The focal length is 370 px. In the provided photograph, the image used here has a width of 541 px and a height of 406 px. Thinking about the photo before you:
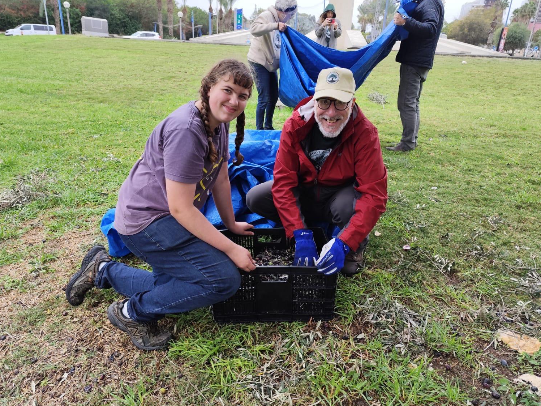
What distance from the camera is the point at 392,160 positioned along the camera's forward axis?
182 inches

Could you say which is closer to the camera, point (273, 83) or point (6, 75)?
point (273, 83)

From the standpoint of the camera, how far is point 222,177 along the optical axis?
2253mm

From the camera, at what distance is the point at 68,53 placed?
590 inches

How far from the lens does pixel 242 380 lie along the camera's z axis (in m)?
1.75

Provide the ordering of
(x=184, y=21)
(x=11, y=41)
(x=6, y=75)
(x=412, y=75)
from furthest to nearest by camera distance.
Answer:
(x=184, y=21) > (x=11, y=41) > (x=6, y=75) > (x=412, y=75)

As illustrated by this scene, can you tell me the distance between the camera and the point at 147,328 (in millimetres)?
1934

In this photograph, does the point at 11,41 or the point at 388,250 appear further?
the point at 11,41

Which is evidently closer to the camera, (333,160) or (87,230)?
(333,160)

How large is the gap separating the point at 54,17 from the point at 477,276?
4524cm

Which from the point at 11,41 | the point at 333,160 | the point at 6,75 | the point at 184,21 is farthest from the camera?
the point at 184,21

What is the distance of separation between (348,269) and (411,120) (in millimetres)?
3135

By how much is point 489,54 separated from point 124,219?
27711 millimetres

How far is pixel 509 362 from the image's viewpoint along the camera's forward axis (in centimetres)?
185

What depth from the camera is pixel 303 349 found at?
1.91 metres

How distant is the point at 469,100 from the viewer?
9157mm

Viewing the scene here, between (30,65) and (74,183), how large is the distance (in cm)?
1082

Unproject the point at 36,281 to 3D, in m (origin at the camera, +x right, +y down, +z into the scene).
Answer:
(-1.52, 0.51, 2.43)

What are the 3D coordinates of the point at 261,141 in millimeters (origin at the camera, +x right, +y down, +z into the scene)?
(-88, -575, 3525)

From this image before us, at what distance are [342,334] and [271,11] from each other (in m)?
4.13

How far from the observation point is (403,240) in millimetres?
2901

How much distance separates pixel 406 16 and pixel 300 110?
277cm

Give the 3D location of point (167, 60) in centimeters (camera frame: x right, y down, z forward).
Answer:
(-403, -556, 1473)
